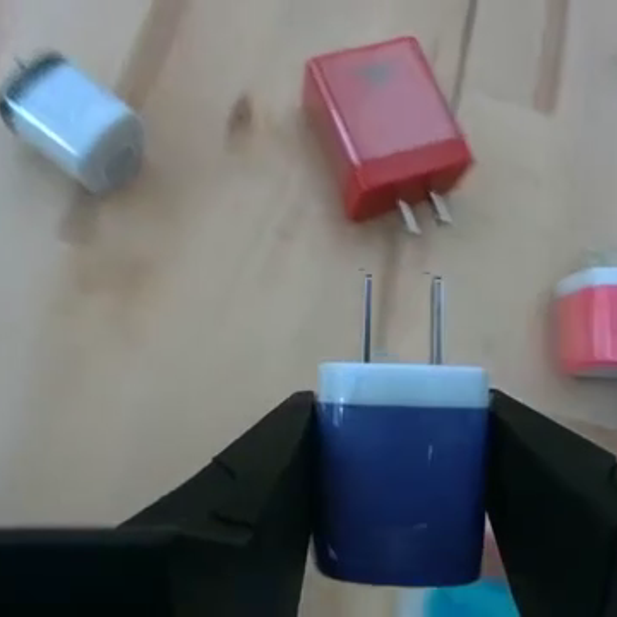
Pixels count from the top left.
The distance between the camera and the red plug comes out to 18.9 centimetres.
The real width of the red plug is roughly 4.5 centimetres.
